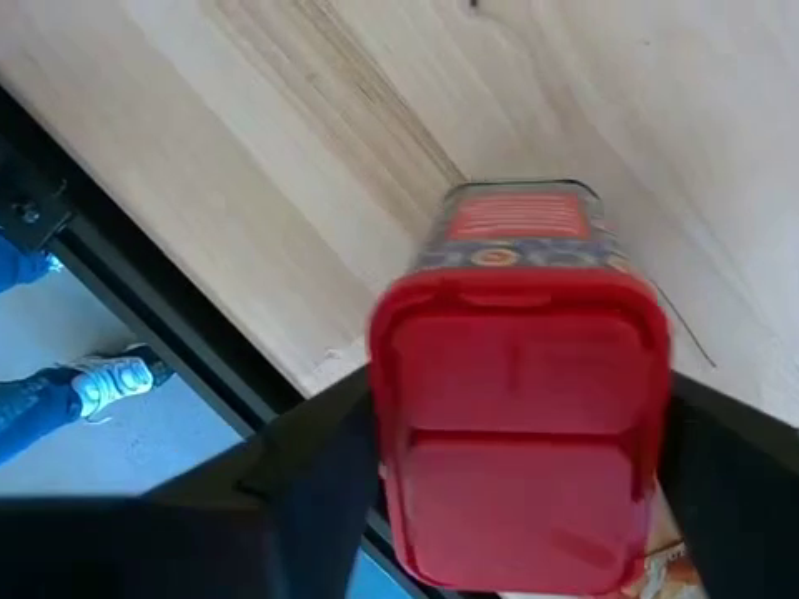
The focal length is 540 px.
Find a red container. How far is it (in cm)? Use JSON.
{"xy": [521, 371], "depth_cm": 8.3}
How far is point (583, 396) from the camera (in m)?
0.084
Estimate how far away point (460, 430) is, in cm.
8.9
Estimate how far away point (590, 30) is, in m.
0.136
